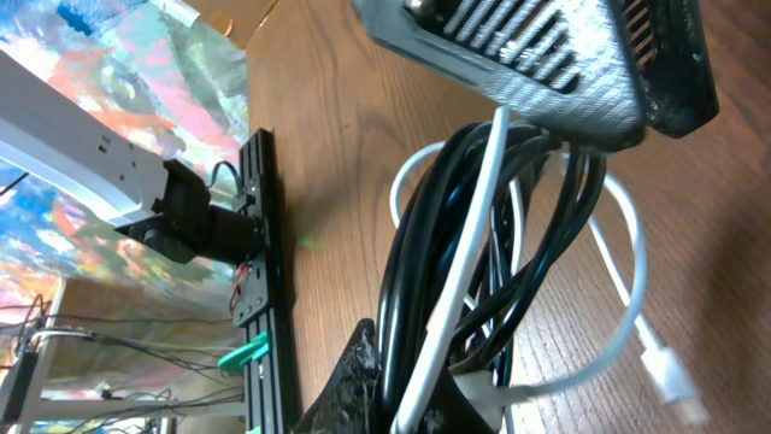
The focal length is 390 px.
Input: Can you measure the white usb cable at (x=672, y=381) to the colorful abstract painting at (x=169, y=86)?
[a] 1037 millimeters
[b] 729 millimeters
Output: a
